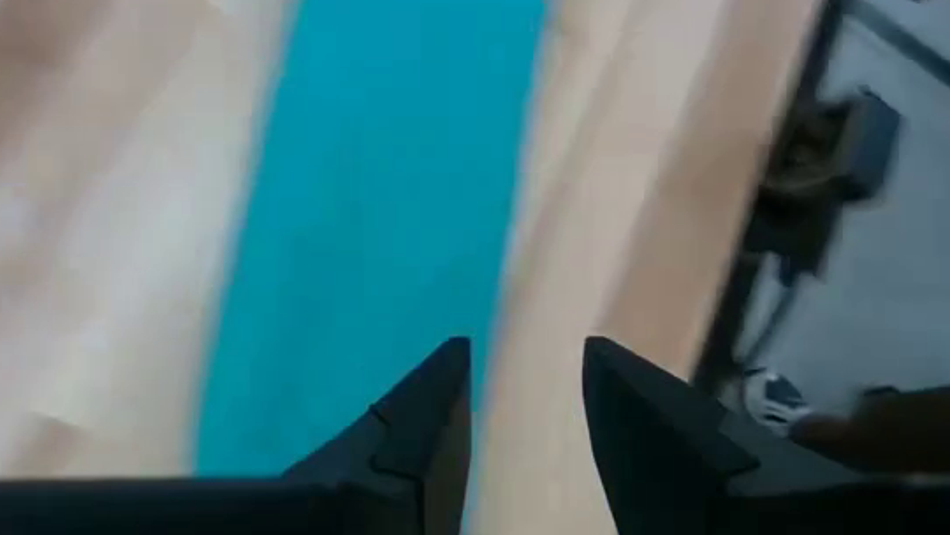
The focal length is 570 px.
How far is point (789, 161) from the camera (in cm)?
27.9
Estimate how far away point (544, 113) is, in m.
0.27
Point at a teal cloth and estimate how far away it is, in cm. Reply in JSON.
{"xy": [368, 257], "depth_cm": 23.3}
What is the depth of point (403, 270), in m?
0.24
